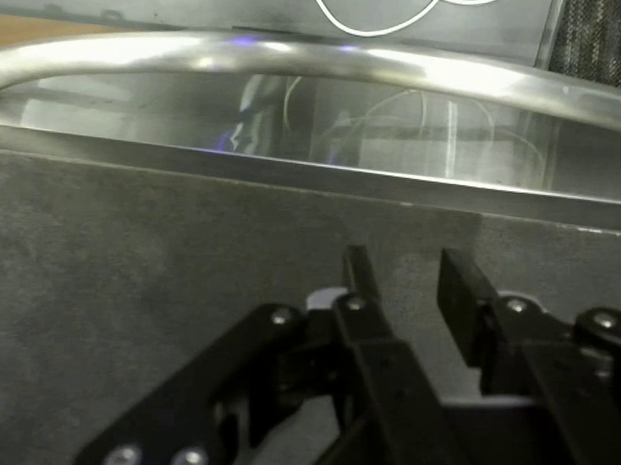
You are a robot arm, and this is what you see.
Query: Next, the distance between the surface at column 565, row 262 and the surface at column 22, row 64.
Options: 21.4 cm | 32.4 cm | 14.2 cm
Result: 32.4 cm
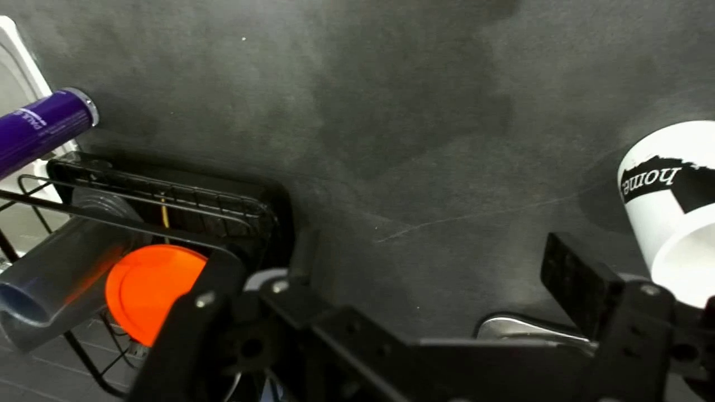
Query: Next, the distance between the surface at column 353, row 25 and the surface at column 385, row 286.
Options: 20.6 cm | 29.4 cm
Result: 29.4 cm
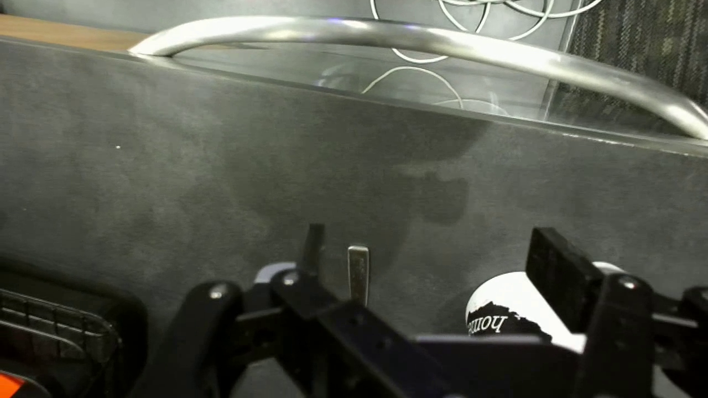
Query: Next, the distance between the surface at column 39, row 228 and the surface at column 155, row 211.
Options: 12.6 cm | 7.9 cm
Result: 12.6 cm
